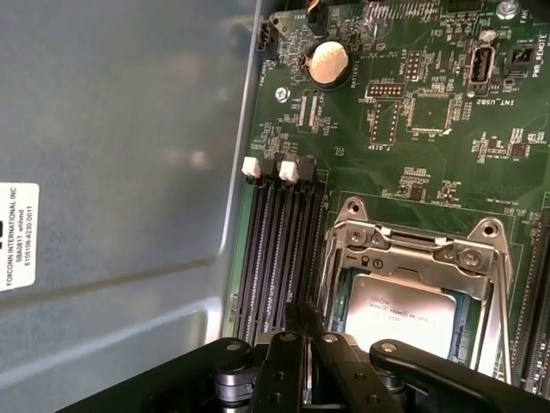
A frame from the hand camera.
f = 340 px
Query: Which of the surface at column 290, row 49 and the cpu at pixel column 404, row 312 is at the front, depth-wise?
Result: cpu at pixel column 404, row 312
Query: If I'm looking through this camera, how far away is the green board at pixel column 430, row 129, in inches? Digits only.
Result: 5.7
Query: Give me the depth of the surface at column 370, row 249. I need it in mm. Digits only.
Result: 148
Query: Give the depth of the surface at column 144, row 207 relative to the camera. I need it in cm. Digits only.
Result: 13.1
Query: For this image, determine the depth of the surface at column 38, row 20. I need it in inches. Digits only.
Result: 3.5
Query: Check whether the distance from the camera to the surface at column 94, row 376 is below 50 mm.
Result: no
